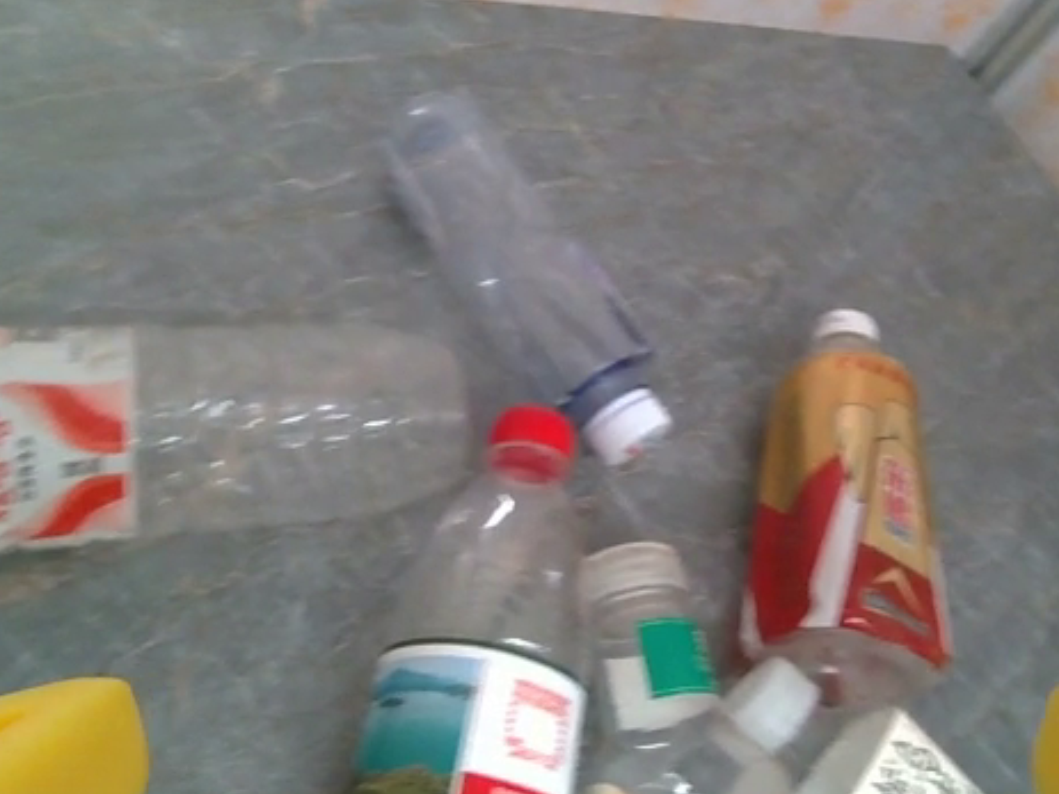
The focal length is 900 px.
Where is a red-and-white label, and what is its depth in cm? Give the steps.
Position in the image: (40, 440)
Endpoints: (38, 330), (38, 545)
Size in the image = 545 − 330 = 215 px
Physical size ≈ 6.3 cm
Distance = focal length × physical size / size in the image = 900 × 6.3 / 215 = 26.4 cm
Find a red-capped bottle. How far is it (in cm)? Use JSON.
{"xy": [463, 733], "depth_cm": 25.0}
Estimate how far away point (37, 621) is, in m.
0.28
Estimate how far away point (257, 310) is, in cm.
36.7
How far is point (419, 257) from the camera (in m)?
0.41
